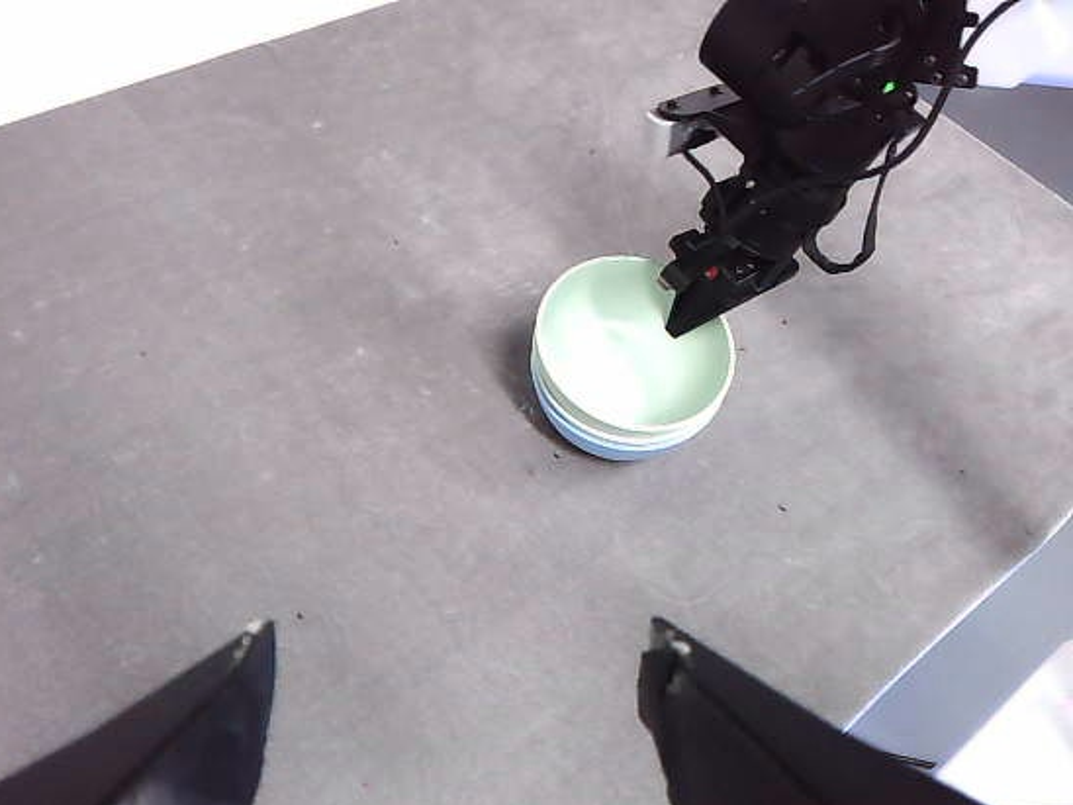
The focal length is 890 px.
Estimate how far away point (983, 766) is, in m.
0.55
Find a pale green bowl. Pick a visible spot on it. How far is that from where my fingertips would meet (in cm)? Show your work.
Where the fingertips would meet: at (460, 650), depth ≈ 13.3 cm
Pale green bowl: at (635, 380), depth ≈ 64.3 cm
Forward = object depth - fingertip depth = 64.3 - 13.3 = 51.0 cm
Right of the fingertips ≈ 12.6 cm
Down from the fingertips ≈ -9.2 cm
Distance = sqrt(forward^2 + right^2 + down^2) = sqrt(51.0^2 + 12.6^2 + (-9.2)^2) = 53.3 cm
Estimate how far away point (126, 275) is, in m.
0.69
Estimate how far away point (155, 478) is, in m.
0.60
